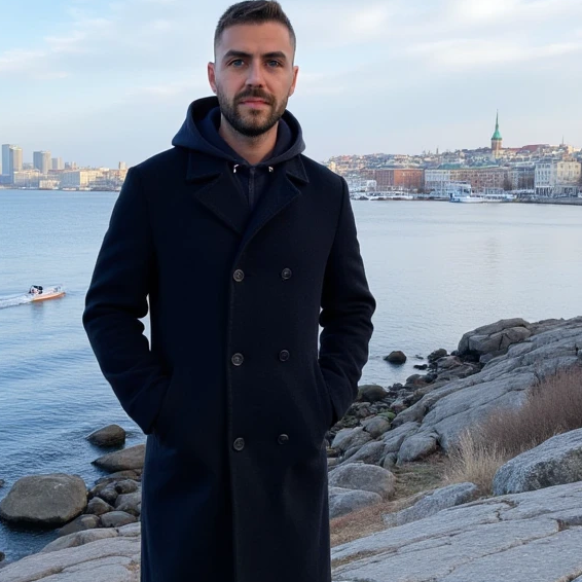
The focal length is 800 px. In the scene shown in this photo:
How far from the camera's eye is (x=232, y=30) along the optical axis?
246 cm

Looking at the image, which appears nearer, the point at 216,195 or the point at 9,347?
the point at 216,195

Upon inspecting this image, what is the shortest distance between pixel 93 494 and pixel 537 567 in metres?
12.4

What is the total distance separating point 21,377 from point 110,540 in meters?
15.9

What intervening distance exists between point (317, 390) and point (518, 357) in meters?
17.0

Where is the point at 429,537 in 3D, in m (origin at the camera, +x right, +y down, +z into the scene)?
(1.07, 1.92, 6.32)

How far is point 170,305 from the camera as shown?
8.07 feet

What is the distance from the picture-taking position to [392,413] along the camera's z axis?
754 inches

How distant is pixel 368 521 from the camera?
8838mm

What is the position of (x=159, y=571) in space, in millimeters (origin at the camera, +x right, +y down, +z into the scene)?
(-402, 856, 2449)

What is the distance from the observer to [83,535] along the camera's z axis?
11.3m

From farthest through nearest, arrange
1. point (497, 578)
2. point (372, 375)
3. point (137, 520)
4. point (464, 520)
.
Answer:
point (372, 375)
point (137, 520)
point (464, 520)
point (497, 578)

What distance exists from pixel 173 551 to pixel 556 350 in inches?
608

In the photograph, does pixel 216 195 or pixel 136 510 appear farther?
pixel 136 510

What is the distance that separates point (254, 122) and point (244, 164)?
0.45 feet

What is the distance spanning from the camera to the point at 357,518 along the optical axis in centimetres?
910

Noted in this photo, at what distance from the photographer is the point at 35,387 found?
23934mm

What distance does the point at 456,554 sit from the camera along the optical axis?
17.6ft

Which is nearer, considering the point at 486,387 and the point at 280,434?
the point at 280,434

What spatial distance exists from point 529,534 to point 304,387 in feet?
11.6

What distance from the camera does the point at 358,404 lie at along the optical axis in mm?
21574

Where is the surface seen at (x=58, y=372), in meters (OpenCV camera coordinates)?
(-7.54, 2.64, 25.71)

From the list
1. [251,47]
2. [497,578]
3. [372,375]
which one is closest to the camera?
[251,47]
